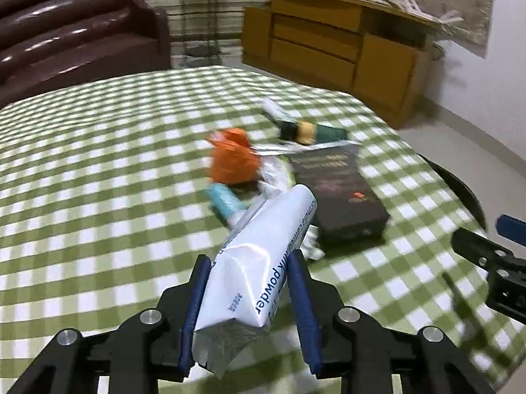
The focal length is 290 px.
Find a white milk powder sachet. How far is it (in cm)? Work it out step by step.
Position in the image: (263, 251)
Edge pixels: (214, 262), (281, 288)
Size in the image = sqrt((281 - 214)^2 + (288 - 262)^2) = 72 px
True size: about 2.6 cm
Distance = focal length * true size / size in the image = 290 * 2.6 / 72 = 10.5 cm
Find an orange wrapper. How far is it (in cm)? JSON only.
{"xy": [233, 158], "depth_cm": 19.9}
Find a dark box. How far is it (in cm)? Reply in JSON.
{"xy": [338, 196], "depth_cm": 18.1}
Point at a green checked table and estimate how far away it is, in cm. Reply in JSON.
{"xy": [59, 205], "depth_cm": 20.4}
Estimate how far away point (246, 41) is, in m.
1.851
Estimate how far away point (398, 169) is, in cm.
24.1
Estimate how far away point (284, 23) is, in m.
1.545
